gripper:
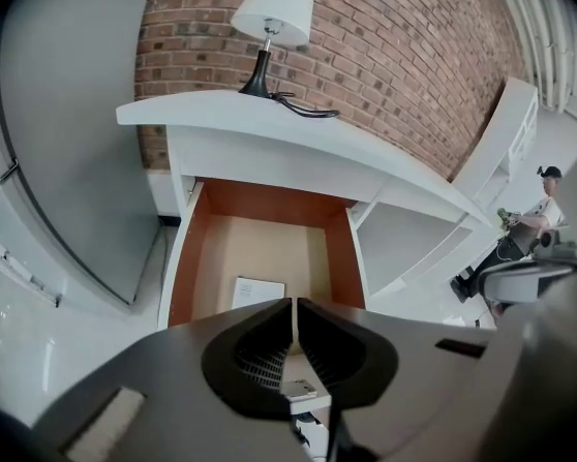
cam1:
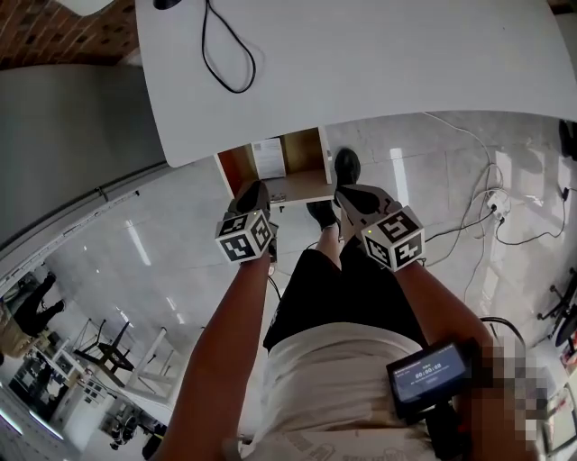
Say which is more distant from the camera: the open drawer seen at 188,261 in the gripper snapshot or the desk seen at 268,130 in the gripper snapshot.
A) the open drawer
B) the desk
A
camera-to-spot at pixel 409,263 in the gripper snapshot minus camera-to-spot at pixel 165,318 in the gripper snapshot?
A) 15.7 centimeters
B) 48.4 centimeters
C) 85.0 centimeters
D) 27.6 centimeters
B
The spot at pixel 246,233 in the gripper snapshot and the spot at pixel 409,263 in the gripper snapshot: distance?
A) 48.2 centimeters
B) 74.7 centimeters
B
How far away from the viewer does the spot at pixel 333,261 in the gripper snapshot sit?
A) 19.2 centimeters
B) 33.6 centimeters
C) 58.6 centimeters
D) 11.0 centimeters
B
